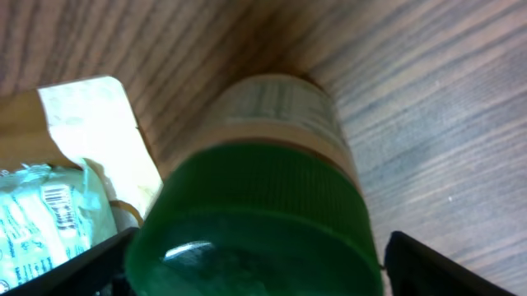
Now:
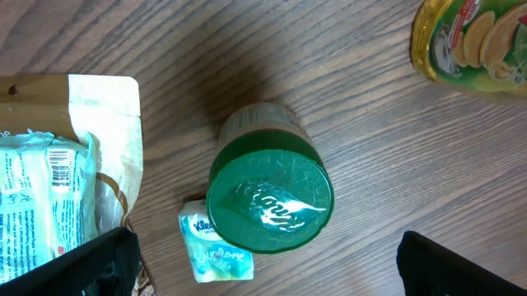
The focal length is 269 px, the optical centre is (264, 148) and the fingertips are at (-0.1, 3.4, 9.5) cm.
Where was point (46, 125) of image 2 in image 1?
[37, 156]
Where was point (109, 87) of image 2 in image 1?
[88, 97]
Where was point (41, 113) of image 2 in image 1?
[24, 143]
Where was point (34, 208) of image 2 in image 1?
[50, 255]
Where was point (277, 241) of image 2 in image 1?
out of view
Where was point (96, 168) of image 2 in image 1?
[108, 197]
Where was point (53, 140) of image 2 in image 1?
[49, 174]
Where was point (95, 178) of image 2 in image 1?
[108, 208]
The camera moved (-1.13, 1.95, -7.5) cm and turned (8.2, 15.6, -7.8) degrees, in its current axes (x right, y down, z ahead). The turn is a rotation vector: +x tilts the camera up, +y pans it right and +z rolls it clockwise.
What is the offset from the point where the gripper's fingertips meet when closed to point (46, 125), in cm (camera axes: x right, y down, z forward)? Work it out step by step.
Match in image 1: (37, 156)
Lens distortion: small
Without the rotation = (37, 156) rotated by (-8.2, -15.6, 7.8) degrees = (-135, 156)
Shift in x = -135 − 46 = -181 px
Pixels from centre = -135 − 264 = -399 px
Depth = (focal length × move right − pixels from centre × move ahead) / shift = (269 × (-1.13) − (-399) × (-7.5)) / (-181) = (-303.97 − 2992.5) / (-181) = -3296.47 / (-181) = 18.2 cm
Right of the camera ≈ -15.0 cm
Down from the camera ≈ -1.6 cm
From the fingertips = (right, down, depth) − fingertips = (-15.0, -1.6, 18.2) − (-0.1, 3.4, 9.5) = (-14.9, -5.0, 8.7) cm
Between the fingers? no
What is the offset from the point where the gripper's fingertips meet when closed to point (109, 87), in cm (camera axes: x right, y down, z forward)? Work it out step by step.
Match in image 1: (88, 97)
Lens distortion: small
Without the rotation = (88, 97) rotated by (-8.2, -15.6, 7.8) degrees = (-26, 94)
Shift in x = -26 − 109 = -135 px
Pixels from centre = -26 − 264 = -290 px
Depth = (focal length × move right − pixels from centre × move ahead) / shift = (269 × (-1.13) − (-290) × (-7.5)) / (-135) = (-303.97 − 2175) / (-135) = -2478.97 / (-135) = 18.4 cm
Right of the camera = (x − centre x) × depth / focal length = (109 − 264) × 18.4 / 269 = -10.6 cm
Down from the camera = (y − centre y) × depth / focal length = (87 − 148) × 18.4 / 269 = -4.2 cm
From the fingertips = (right, down, depth) − fingertips = (-10.6, -4.2, 18.4) − (-0.1, 3.4, 9.5) = (-10.5, -7.6, 8.9) cm
Between the fingers? no
